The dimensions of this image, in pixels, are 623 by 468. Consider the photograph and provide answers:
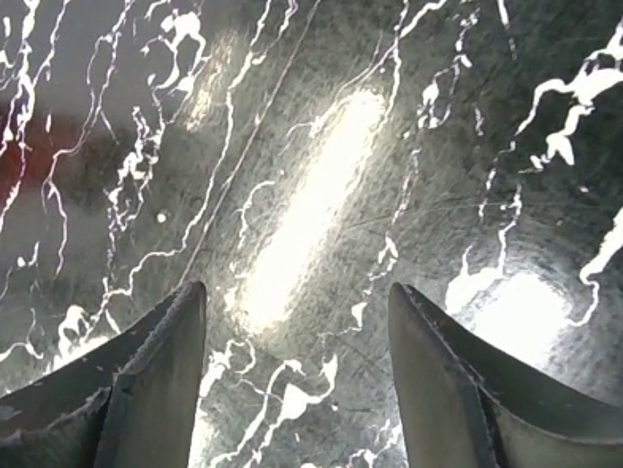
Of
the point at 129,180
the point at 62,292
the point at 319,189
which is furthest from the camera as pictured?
the point at 62,292

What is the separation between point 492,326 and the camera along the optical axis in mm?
266

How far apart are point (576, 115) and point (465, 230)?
0.209 ft

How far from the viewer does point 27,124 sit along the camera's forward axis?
0.383 meters

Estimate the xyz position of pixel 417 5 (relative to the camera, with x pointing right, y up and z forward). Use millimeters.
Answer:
(45, 97, 262)

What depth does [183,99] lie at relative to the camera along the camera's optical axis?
325 mm

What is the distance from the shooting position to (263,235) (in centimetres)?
31.3

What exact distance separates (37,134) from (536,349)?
30.9 centimetres

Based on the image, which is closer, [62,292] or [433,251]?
[433,251]

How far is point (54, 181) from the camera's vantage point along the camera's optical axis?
378 millimetres

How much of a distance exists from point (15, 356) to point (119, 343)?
361mm

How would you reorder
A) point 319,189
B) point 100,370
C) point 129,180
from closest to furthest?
point 100,370, point 319,189, point 129,180

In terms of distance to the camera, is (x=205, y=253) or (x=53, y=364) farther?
(x=53, y=364)

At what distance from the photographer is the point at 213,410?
0.343 metres

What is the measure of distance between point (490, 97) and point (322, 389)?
15.9 cm

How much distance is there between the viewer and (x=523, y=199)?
253 millimetres

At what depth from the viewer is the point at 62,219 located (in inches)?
14.91

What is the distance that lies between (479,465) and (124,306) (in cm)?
31.5

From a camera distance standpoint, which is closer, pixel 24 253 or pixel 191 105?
pixel 191 105

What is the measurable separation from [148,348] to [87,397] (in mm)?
21

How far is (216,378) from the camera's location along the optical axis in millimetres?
339

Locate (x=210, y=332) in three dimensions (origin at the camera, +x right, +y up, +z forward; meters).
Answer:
(-0.055, -0.053, 0.337)

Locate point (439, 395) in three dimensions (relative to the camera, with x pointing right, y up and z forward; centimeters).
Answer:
(2.0, -2.5, 9.8)
